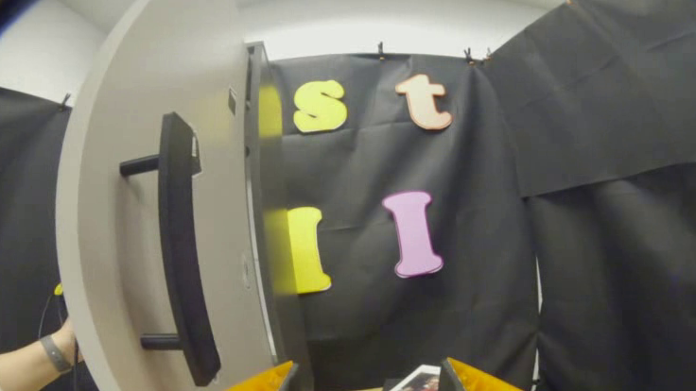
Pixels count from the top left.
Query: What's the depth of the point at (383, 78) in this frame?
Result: 110.3 cm.
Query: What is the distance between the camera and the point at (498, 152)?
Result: 98.3 cm.
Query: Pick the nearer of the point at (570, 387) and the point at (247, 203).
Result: The point at (247, 203).
